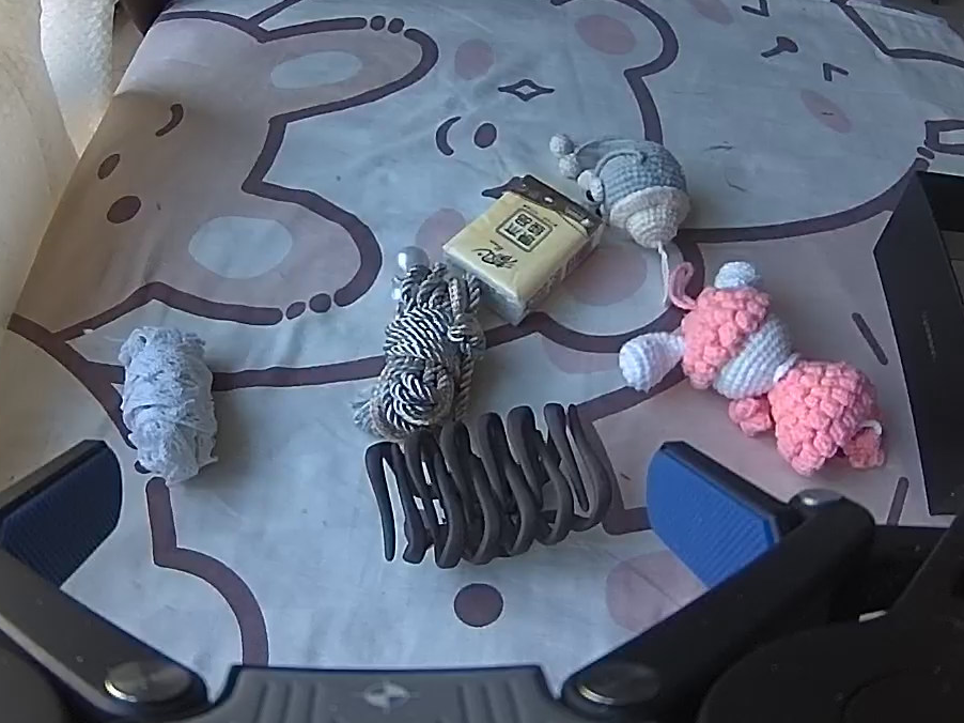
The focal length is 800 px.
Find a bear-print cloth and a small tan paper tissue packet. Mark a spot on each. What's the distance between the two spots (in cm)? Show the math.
Bear-print cloth: pixel (288, 132), depth ≈ 53.4 cm
Small tan paper tissue packet: pixel (531, 237), depth ≈ 41.8 cm
Offset across the image ≈ 16.2 cm
Depth offset = 53.4 - 41.8 = 11.6 cm
Total distance = √(offset across the image² + depth offset²) = √(16.2² + 11.6²) = 19.9 cm
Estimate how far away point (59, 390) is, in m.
0.425
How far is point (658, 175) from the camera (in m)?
0.416
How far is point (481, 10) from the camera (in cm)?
59.6
